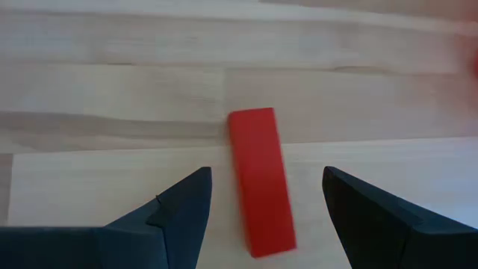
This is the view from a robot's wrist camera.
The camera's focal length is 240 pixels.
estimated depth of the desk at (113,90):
4.9 inches
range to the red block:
5.1 inches
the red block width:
1.1 inches
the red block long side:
3.1 inches
